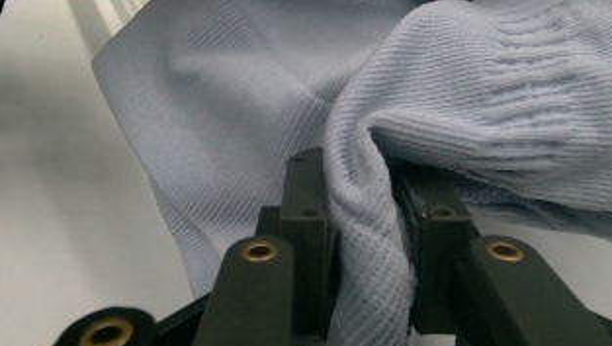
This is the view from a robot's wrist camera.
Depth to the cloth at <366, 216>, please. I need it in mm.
77 millimeters

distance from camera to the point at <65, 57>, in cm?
26.2 centimeters

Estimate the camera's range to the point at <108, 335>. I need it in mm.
59 millimeters

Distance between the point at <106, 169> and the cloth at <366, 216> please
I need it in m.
0.167 meters

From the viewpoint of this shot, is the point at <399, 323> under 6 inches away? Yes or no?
Yes

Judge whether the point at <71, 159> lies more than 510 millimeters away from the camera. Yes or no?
No

